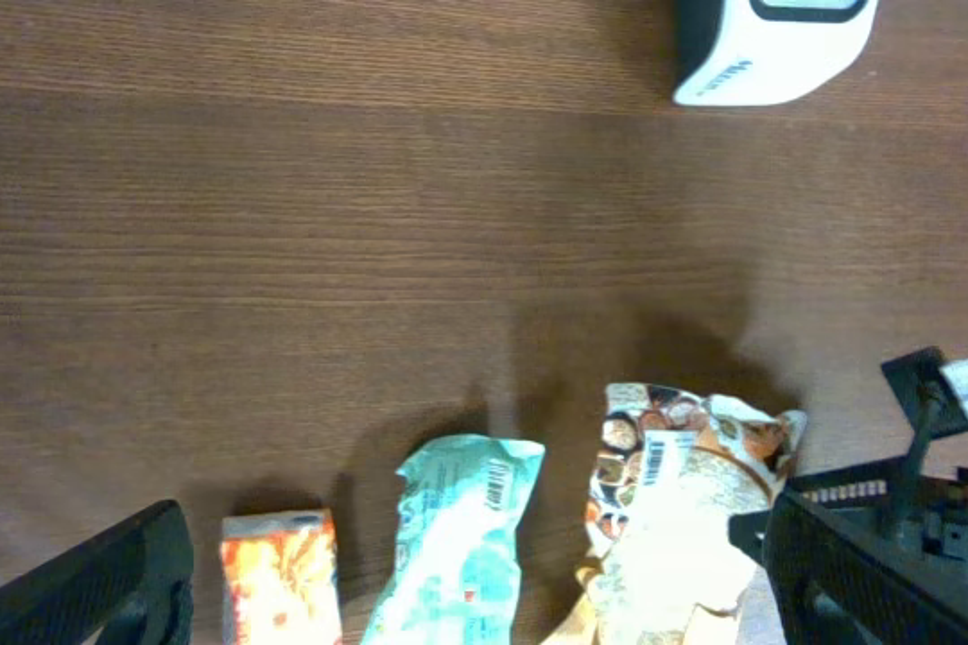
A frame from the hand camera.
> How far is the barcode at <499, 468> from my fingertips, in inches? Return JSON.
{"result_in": 7.7}
